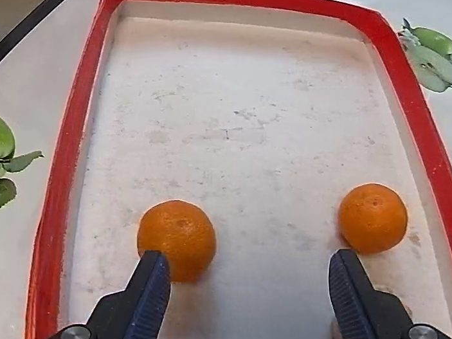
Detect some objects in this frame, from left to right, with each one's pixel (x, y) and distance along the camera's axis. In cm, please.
1. orange fruit: [179, 229], 15.9 cm
2. orange fruit: [372, 217], 17.9 cm

